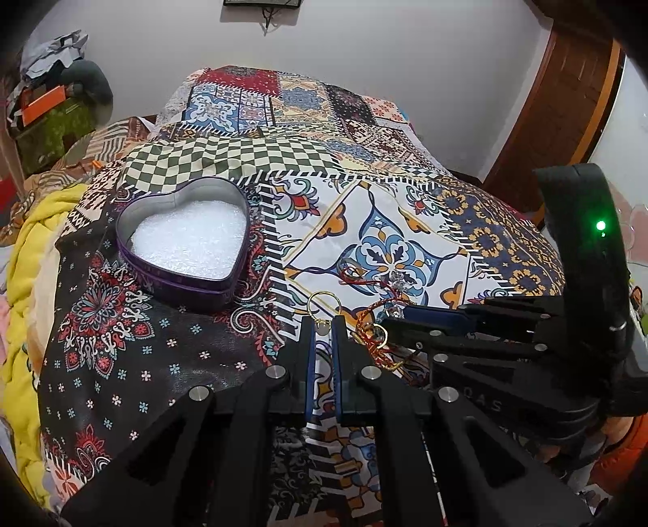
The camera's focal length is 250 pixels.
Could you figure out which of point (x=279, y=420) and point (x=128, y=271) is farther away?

Point (x=128, y=271)

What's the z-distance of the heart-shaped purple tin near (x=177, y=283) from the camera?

12.4 cm

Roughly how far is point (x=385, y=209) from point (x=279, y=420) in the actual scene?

21.1 cm

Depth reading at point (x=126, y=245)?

12.6 cm

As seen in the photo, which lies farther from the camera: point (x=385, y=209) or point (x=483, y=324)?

Point (x=385, y=209)

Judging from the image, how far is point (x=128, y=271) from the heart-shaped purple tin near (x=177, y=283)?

5.9 cm

